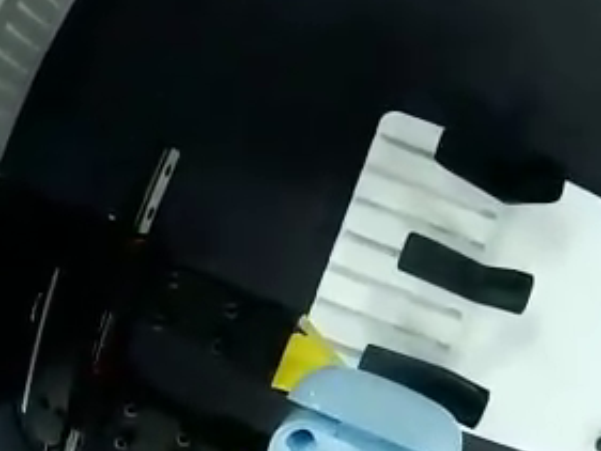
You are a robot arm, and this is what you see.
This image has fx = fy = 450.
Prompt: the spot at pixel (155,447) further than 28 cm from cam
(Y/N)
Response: N

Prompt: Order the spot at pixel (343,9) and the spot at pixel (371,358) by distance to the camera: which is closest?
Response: The spot at pixel (371,358)

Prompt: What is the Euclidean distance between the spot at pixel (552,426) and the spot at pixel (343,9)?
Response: ~29 cm

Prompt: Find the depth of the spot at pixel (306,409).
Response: ~12 cm

